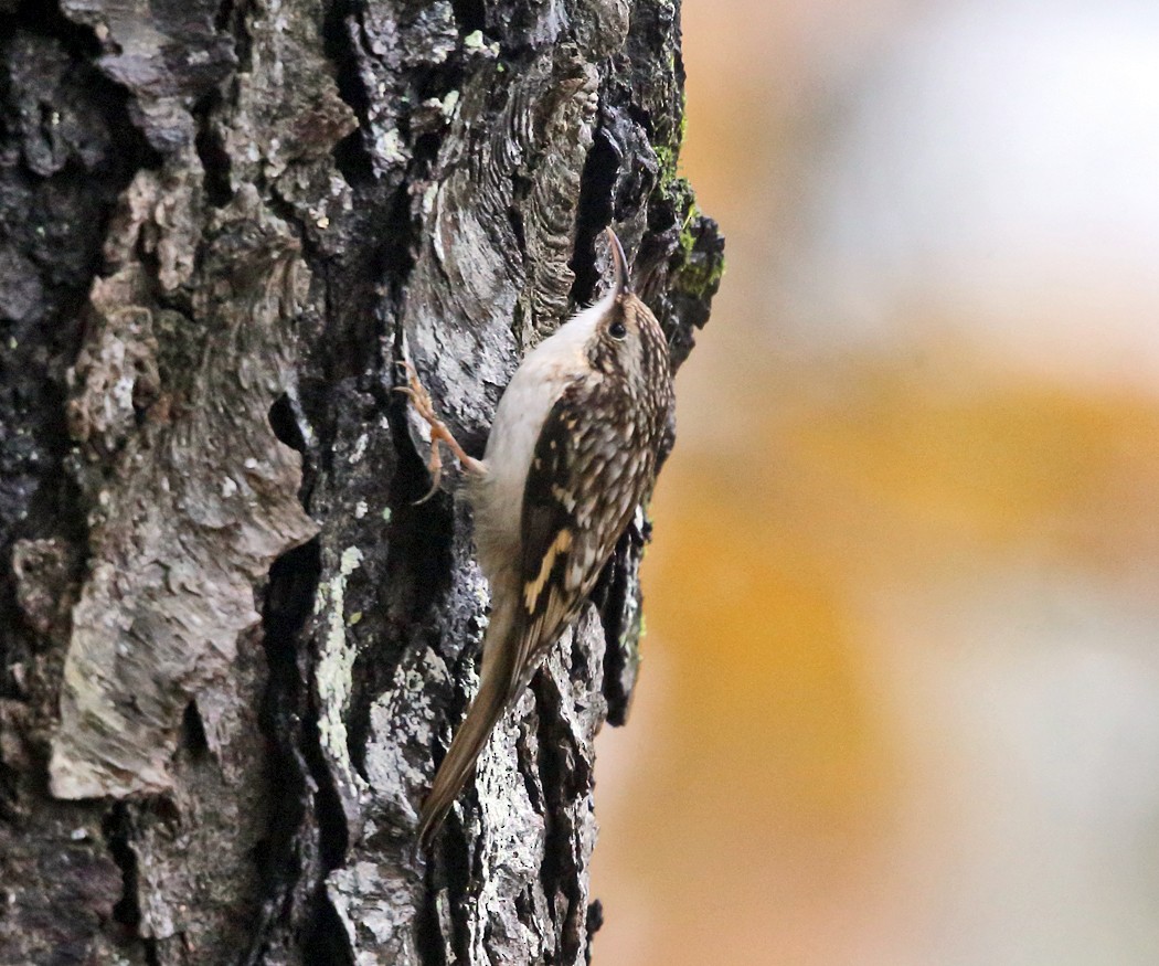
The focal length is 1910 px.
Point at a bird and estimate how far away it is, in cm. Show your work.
Position in the image: (553, 497)
Edges: (423, 849), (623, 251)
Apparent size = sqrt((623 - 423)^2 + (849 - 251)^2) = 631 px
Real size ≈ 12.3 cm
Distance from the camera = focal length * real size / apparent size = 1910 * 12.3 / 631 = 37.2 cm
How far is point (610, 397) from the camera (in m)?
0.394
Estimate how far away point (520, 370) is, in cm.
35.1
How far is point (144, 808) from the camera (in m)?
0.280
